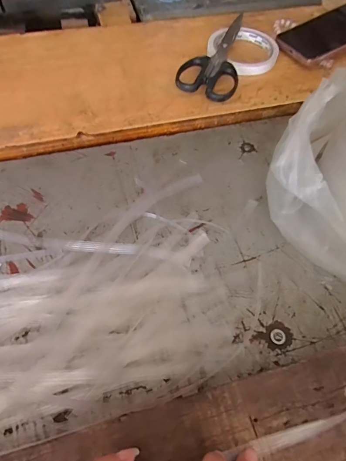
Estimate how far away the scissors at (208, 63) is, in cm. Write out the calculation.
Edges: (175, 81), (242, 22)
Physical span across the line of sight ≈ 12.0 cm
Span in pixels = sqrt((242 - 175)^2 + (81 - 22)^2) = 89 px
Focal length ≈ 330 px
Depth = focal length * physical span / span in pixels = 330 * 12.0 / 89 = 44.5 cm
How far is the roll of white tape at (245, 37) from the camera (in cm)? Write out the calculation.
Edges: (206, 51), (279, 51)
Physical span across the line of sight ≈ 9.9 cm
Span in pixels = 279 - 206 = 73 px
Depth = focal length * physical span / span in pixels = 330 * 9.9 / 73 = 44.8 cm
